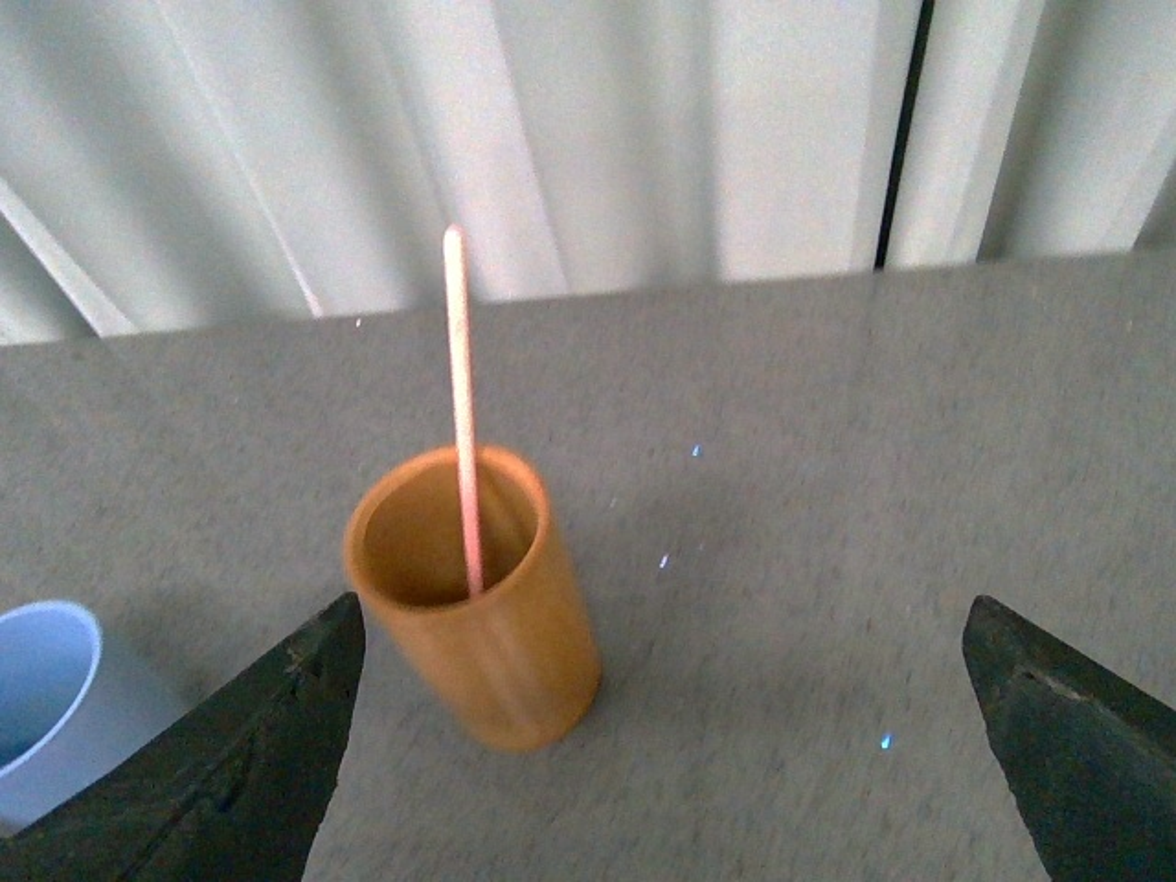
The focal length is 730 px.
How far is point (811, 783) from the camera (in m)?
0.32
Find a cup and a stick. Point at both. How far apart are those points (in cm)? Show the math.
Cup: at (508, 656), depth: about 27.6 cm
Stick: at (454, 243), depth: about 26.8 cm
Offset in the image plane: about 15.5 cm
Depth offset = 27.6 - 26.8 = 0.8 cm
Straight-line distance = sqrt(offset in the image plane^2 + depth offset^2) = sqrt(15.5^2 + 0.8^2) = 15.5 cm
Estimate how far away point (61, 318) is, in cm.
63.6
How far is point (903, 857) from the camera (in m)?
0.30
